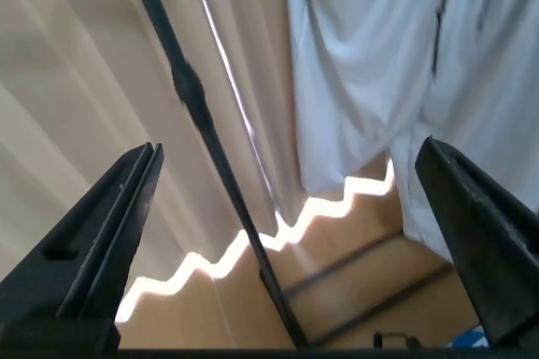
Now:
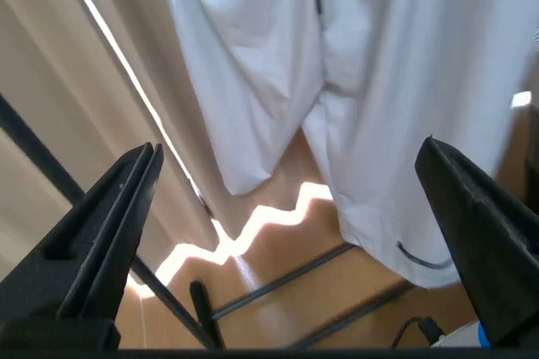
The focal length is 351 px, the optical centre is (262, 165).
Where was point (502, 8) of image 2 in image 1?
out of view
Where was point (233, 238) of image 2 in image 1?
[291, 225]
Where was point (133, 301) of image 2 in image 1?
[207, 283]
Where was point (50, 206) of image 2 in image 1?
[160, 204]
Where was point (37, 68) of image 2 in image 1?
[177, 94]
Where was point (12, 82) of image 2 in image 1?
[155, 105]
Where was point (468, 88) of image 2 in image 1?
out of view
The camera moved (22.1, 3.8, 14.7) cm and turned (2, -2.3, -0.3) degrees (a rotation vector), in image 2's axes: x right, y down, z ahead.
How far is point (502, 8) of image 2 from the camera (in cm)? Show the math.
In image 1: out of view, so can't triangulate
Depth ≈ 23.3 cm
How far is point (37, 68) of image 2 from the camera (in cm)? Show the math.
In image 1: (177, 94)
Lens distortion: small
With the camera's turn undone = (177, 94) rotated by (-2, 2.3, 0.3) degrees = (193, 107)
Disparity in x = 193 - 37 = 156 px
Pixels from centre = 193 - 262 = -69 px
Depth = (focal length * move right - pixels from centre * move ahead) / disparity = (351 * 22.1 - (-69) * 14.7) / 156 = (7757.1 - (-1014.3)) / 156 = 8771.4 / 156 = 56.2 cm
